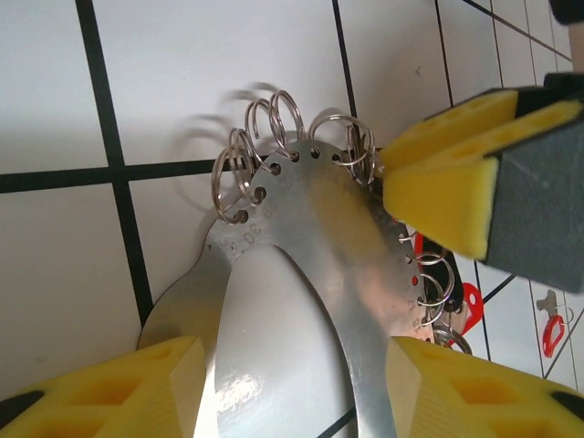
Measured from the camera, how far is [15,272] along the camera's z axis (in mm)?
74

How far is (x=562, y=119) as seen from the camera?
0.340 ft

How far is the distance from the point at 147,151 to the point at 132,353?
0.164 feet

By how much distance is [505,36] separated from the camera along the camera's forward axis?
0.30 metres

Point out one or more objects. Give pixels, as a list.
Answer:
- keyring [362, 164]

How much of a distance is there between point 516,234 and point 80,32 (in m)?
0.13

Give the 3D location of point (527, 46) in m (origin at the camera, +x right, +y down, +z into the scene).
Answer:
(0.226, -0.166, 0.340)

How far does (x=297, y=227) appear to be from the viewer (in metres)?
0.12

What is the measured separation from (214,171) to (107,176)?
3.0 centimetres

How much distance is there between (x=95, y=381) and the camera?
0.07m

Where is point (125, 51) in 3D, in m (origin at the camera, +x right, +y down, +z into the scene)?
(-0.043, -0.044, 0.092)

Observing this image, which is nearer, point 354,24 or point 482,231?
point 482,231

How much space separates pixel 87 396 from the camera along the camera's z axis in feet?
0.22

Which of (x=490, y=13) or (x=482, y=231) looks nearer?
(x=482, y=231)

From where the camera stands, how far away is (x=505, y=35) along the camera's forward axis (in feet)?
0.98

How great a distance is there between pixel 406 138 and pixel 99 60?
119 mm

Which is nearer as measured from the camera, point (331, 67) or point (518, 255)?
point (518, 255)

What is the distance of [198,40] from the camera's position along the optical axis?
0.350ft
